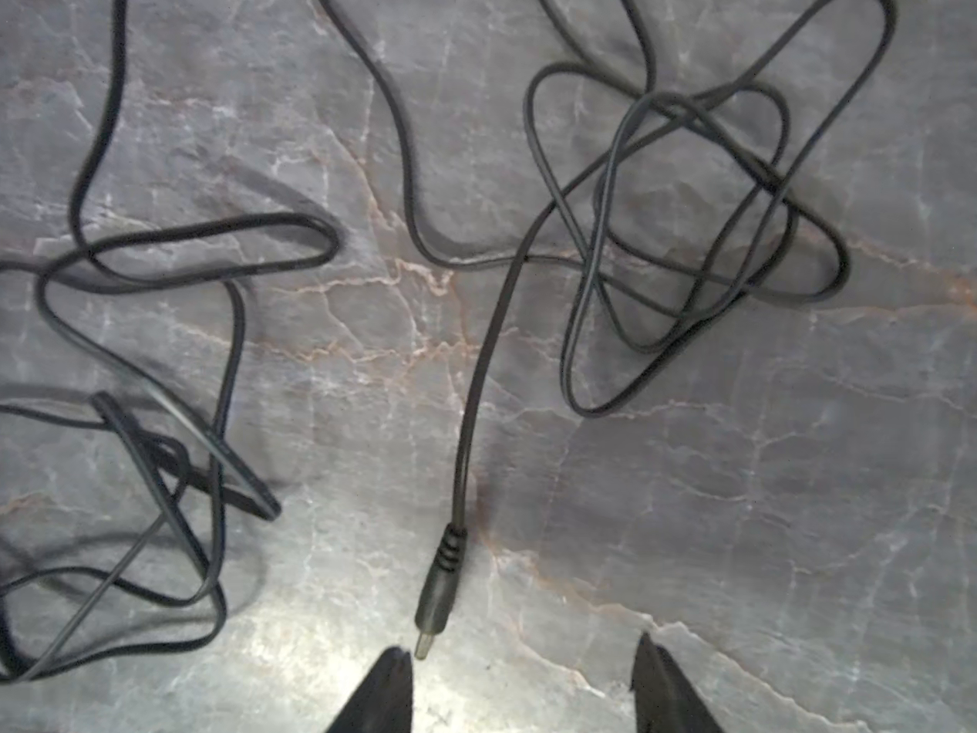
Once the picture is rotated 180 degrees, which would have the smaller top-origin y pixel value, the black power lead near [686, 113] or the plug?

The plug

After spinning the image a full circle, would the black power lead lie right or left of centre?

Right

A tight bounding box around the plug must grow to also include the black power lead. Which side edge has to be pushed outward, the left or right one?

Right

